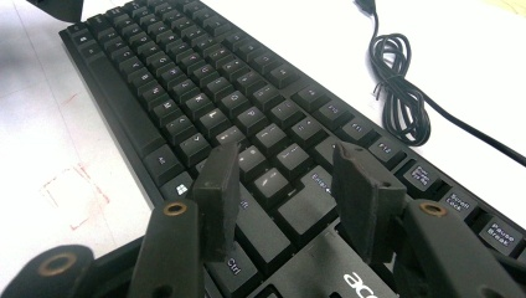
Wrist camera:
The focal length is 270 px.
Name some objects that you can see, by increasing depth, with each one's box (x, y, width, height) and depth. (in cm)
- black plastic object: [394, 200, 131, 98]; 6.5 cm
- black plastic object: [1, 246, 92, 52]; 6.5 cm
- black plastic object: [128, 199, 75, 99]; 6.6 cm
- black plastic object: [189, 143, 52, 119]; 9.0 cm
- black plastic object: [331, 142, 75, 121]; 9.1 cm
- coiled black cable: [359, 0, 167, 166]; 17.8 cm
- black keyboard: [60, 0, 466, 298]; 19.1 cm

